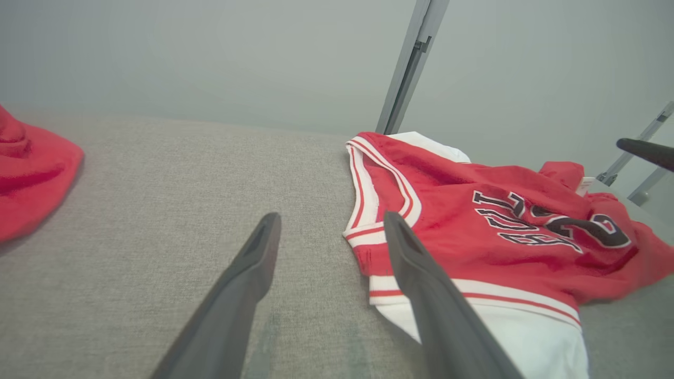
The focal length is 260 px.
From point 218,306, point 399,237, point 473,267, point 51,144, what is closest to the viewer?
point 218,306

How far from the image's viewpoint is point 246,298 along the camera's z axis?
0.072 m

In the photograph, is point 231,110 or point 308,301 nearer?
point 308,301

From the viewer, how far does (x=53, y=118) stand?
0.873 ft

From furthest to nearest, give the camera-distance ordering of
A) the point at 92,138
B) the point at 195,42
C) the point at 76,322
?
the point at 195,42 > the point at 92,138 > the point at 76,322

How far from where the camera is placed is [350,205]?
241mm

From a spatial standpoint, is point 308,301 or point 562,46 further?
point 562,46

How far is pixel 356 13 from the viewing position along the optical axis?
1.700 feet

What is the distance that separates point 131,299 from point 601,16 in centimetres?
104.6

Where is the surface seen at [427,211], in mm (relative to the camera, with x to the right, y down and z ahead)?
(82, 11, 238)

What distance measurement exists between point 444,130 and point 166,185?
724 millimetres

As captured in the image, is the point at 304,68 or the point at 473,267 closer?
the point at 473,267

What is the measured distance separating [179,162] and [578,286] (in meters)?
0.354

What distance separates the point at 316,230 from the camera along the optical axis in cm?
20.7

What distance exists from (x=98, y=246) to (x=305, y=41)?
1.714ft

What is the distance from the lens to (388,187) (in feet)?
0.864

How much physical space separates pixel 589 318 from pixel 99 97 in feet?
2.661

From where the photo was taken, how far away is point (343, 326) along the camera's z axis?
0.508ft

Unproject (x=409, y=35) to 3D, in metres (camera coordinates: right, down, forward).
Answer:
(0.159, -0.368, 0.569)

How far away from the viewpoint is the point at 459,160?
340 mm

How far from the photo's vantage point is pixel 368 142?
1.007 ft

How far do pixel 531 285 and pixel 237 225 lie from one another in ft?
0.729

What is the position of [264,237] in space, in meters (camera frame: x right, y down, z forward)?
(-0.025, 0.013, 0.087)
